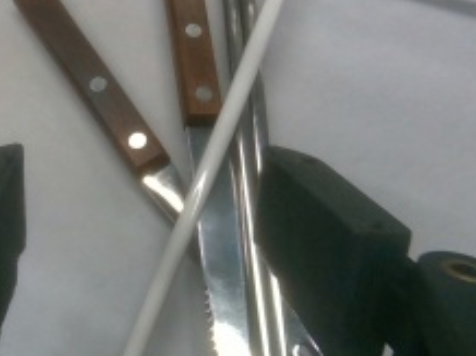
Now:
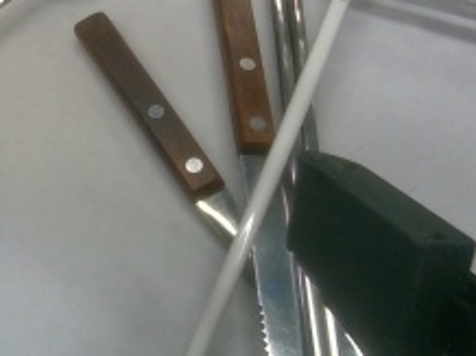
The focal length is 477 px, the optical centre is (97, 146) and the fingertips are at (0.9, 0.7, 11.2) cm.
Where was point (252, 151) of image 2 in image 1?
[198, 123]
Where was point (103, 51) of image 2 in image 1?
[43, 20]
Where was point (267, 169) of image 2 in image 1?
[213, 141]
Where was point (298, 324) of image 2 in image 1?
[244, 303]
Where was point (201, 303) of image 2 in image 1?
[146, 282]
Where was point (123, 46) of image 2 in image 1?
[64, 15]
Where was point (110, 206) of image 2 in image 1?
[52, 187]
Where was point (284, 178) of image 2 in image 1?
[232, 149]
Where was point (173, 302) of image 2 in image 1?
[119, 285]
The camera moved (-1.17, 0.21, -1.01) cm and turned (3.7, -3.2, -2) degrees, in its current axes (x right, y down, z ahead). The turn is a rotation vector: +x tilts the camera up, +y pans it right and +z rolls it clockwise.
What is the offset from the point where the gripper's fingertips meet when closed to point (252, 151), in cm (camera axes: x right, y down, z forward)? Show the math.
In image 1: (198, 123)
Lens distortion: small
Corrected for the turn = (198, 123) rotated by (-3.7, 3.2, 2) degrees = (226, 158)
Parallax in x = 226 - 252 = -26 px
Pixels from centre = 226 - 97 = 129 px
Depth = (focal length · move right - pixels from centre · move ahead) / parallax = (477 · (-1.17) - 129 · (-1.01)) / (-26) = (-558.09 - (-130.29)) / (-26) = -427.8 / (-26) = 16.5 cm
Right of the camera = (x - centre x) · depth / focal length = (252 - 97) · 16.5 / 477 = 5.4 cm
Down from the camera = (y - centre y) · depth / focal length = (151 - 146) · 16.5 / 477 = 0.2 cm
Offset = (right, down, depth) - fingertips = (5.4, 0.2, 16.5) - (0.9, 0.7, 11.2) = (4.5, -0.5, 5.3) cm
Between the fingers? no
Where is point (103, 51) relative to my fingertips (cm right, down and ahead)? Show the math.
In image 1: (43, 20)
Lens distortion: small
Corrected for the turn = (43, 20) rotated by (-3.7, 3.2, 2) degrees = (74, 52)
Parallax in x = 74 - 103 = -29 px
Pixels from centre = 74 - 97 = -23 px
Depth = (focal length · move right - pixels from centre · move ahead) / parallax = (477 · (-1.17) - (-23) · (-1.01)) / (-29) = (-558.09 - 23.23) / (-29) = -581.32 / (-29) = 20.0 cm
Right of the camera = (x - centre x) · depth / focal length = (103 - 97) · 20.0 / 477 = 0.3 cm
Down from the camera = (y - centre y) · depth / focal length = (51 - 146) · 20.0 / 477 = -4.0 cm
Offset = (right, down, depth) - fingertips = (0.3, -4.0, 20.0) - (0.9, 0.7, 11.2) = (-0.6, -4.7, 8.8) cm
Between the fingers? no
